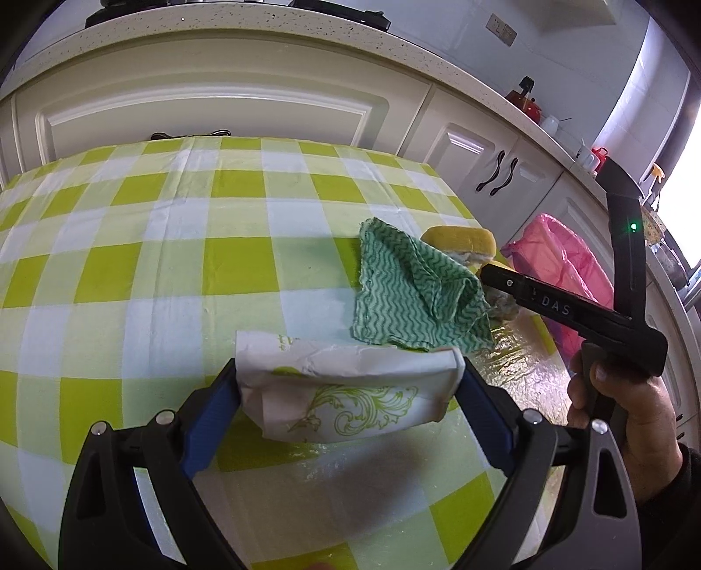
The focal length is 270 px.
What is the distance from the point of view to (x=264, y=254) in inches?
8.10

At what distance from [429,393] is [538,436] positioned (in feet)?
0.177

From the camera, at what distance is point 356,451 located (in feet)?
0.455

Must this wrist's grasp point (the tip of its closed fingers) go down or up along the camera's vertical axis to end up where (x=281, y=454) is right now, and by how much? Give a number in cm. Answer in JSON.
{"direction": "down", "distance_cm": 5.6}

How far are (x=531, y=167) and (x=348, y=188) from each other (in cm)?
61.2

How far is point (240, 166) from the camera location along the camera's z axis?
0.272 meters

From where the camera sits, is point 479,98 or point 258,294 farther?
point 479,98

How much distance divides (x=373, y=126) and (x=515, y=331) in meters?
0.381

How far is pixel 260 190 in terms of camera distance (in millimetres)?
254

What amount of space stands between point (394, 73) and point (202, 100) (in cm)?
28.8

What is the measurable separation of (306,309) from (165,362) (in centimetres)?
10.3

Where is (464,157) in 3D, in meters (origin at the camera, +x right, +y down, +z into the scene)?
(0.249, -0.284, 0.501)

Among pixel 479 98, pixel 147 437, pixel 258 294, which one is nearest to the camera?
pixel 147 437

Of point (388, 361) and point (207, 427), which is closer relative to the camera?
point (207, 427)

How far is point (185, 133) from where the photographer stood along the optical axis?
30.1cm

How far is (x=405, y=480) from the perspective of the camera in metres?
0.134

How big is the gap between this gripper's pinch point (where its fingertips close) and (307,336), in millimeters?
53

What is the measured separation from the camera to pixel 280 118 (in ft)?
1.115

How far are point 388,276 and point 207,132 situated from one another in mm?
345

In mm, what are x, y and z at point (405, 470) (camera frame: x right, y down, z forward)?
(35, 113, 138)

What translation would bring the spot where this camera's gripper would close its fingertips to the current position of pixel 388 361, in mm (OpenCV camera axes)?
(15, -7, -30)

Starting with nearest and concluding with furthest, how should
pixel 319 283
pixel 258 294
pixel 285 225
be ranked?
1. pixel 258 294
2. pixel 319 283
3. pixel 285 225

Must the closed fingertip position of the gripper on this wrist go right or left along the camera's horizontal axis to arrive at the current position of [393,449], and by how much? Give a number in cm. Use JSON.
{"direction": "right", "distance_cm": 2.8}

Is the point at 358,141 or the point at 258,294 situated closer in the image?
the point at 258,294

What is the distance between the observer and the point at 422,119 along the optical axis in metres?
0.403

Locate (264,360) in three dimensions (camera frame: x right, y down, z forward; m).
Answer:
(-0.032, 0.027, 0.095)

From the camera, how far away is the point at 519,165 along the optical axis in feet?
1.818
